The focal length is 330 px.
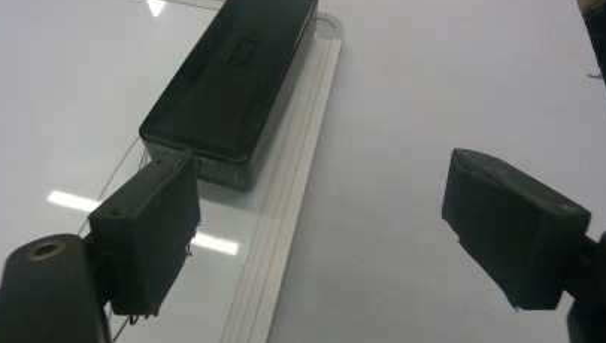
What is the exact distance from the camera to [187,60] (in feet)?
0.522

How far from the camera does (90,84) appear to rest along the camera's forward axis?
188 millimetres

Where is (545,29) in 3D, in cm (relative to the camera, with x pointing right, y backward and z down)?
(19.4, -26.0, -11.4)

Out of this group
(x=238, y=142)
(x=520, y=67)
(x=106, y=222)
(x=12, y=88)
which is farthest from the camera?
(x=520, y=67)

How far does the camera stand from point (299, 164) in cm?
16.4

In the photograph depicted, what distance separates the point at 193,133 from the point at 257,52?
57 millimetres

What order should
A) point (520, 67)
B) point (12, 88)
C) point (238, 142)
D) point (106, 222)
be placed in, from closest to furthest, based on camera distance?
point (106, 222)
point (238, 142)
point (12, 88)
point (520, 67)

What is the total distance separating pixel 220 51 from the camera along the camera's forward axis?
164 mm

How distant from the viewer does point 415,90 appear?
213 millimetres

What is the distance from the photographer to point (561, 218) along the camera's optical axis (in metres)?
0.066

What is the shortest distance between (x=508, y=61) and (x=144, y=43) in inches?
9.97

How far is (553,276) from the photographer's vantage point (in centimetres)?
6.9

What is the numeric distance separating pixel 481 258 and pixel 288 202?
0.087m

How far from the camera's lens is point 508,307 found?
0.480 feet

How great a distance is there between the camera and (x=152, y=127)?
0.452ft

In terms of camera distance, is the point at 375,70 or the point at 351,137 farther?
the point at 375,70

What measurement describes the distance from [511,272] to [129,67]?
0.706 feet

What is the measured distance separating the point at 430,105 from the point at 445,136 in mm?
25

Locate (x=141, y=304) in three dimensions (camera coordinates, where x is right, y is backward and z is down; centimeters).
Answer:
(-3.4, -6.8, 2.8)

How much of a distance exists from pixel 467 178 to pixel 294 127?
0.106 metres

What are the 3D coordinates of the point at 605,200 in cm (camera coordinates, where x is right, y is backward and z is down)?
(16.8, -18.2, 1.6)

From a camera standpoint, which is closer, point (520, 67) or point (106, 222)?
point (106, 222)

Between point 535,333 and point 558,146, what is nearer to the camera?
point 535,333
